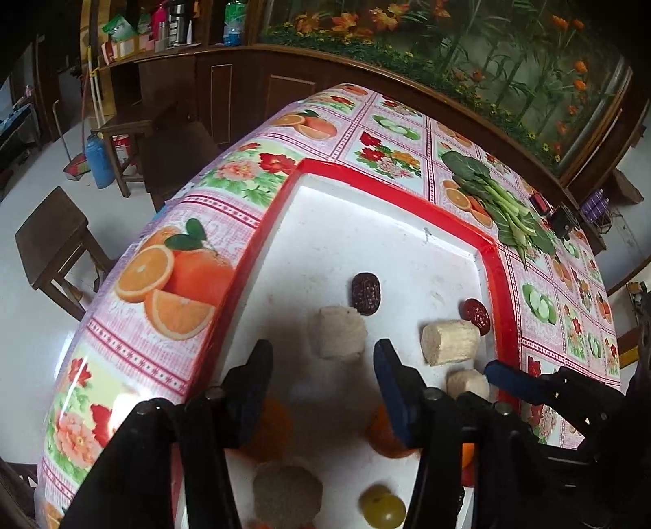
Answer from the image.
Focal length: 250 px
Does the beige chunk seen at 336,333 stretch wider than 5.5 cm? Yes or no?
No
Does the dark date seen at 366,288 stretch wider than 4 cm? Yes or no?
No
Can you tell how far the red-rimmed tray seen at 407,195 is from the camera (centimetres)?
About 19.6 cm
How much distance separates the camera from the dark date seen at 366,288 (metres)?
About 0.155 m
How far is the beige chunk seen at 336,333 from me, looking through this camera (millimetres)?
About 126 mm
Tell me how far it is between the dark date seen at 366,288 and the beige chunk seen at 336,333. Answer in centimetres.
About 4.1 cm
